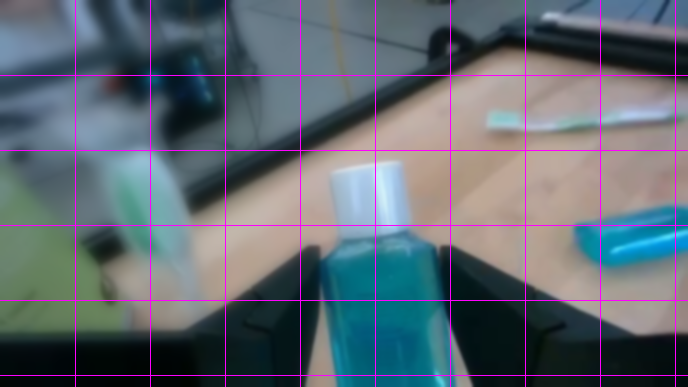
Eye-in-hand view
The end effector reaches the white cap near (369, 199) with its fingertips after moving 0 centimeters to the left, 2 centimeters up and 0 centimeters back.
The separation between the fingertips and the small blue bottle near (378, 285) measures 2 centimeters.
